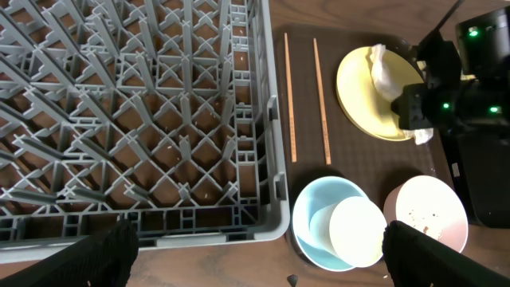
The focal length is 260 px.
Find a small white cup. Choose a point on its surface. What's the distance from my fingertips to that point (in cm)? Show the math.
Where the fingertips would meet: pixel (254, 235), depth ≈ 9.5 cm
Small white cup: pixel (347, 224), depth ≈ 29.6 cm
Forward = object depth − fingertip depth = 29.6 − 9.5 = 20.1 cm
Right of the fingertips ≈ 10.5 cm
Down from the fingertips ≈ 5.8 cm
Straight-line distance = √(forward² + right² + down²) = √(20.1² + 10.5² + 5.8²) = 23.4 cm
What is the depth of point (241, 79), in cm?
40.6
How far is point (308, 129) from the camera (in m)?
0.422
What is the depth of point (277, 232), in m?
0.269
